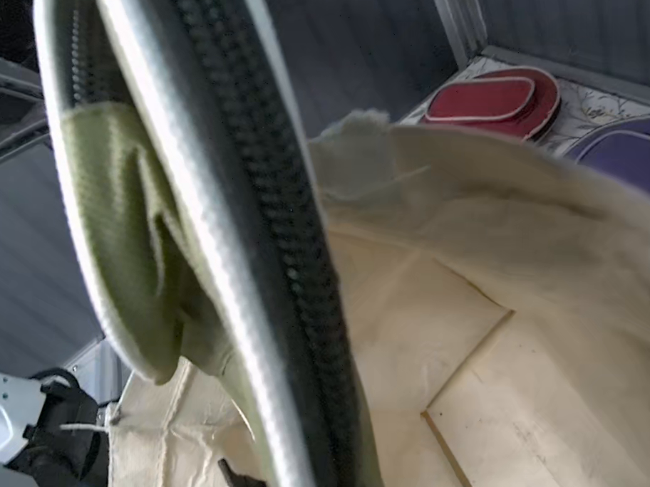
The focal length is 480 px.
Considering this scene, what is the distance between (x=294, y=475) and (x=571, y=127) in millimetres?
625

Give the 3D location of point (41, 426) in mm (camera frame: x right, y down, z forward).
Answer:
(-294, 177, 505)

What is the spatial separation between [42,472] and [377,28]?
0.715 metres

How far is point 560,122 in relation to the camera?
59.9 centimetres

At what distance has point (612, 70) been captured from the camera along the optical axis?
23.72 inches

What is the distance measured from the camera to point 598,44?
59.8cm

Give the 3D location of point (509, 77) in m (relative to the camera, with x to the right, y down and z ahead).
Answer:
(0.245, -0.206, 0.631)

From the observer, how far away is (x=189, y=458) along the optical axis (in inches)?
9.98

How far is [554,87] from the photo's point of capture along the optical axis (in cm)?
58.4

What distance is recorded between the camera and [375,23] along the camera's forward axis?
2.527ft

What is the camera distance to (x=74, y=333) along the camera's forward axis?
2.660 feet

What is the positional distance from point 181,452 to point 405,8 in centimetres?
72.7

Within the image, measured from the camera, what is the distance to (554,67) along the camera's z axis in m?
0.677

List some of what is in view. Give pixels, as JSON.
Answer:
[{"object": "olive cover", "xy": [125, 201]}]
